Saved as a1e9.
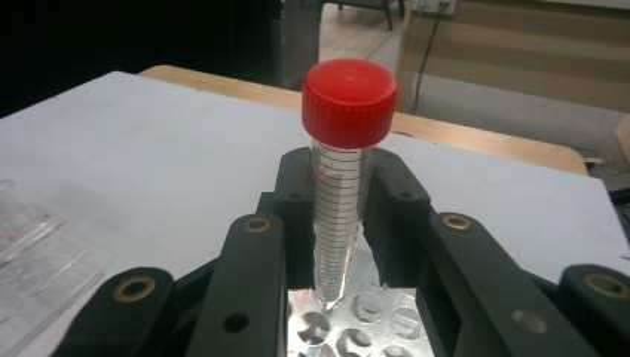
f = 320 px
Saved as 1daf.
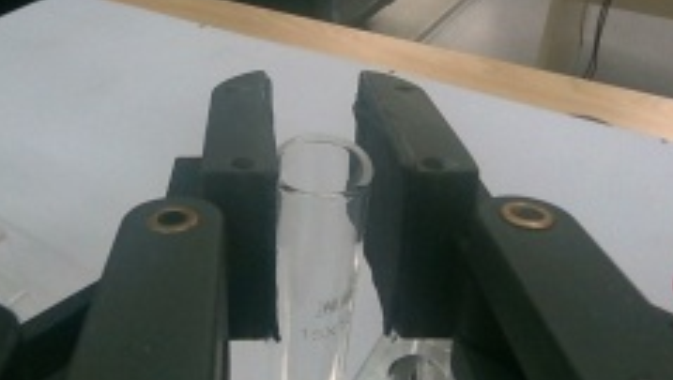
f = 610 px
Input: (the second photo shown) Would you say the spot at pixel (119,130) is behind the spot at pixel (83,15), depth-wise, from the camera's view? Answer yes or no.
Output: no
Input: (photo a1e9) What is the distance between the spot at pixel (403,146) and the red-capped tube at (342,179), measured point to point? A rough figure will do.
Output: Approximately 38 cm.
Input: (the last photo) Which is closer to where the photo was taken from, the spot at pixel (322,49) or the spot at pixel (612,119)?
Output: The spot at pixel (612,119) is the nearer one.
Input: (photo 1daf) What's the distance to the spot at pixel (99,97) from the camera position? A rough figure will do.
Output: About 47 cm.
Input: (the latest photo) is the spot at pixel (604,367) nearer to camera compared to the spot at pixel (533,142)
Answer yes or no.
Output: yes
